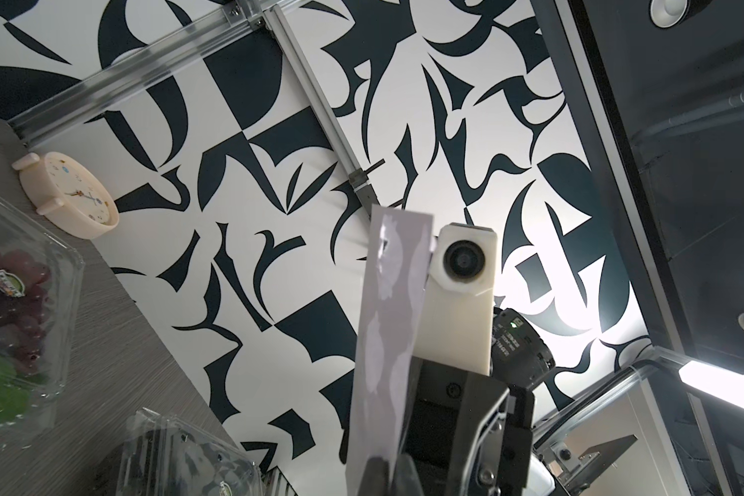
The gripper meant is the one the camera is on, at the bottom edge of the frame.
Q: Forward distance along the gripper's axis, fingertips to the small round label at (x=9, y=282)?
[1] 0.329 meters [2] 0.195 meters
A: [2] 0.195 meters
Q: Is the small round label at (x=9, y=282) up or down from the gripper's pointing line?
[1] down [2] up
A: [1] down
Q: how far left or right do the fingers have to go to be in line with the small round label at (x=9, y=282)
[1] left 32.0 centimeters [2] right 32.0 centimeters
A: [1] left 32.0 centimeters
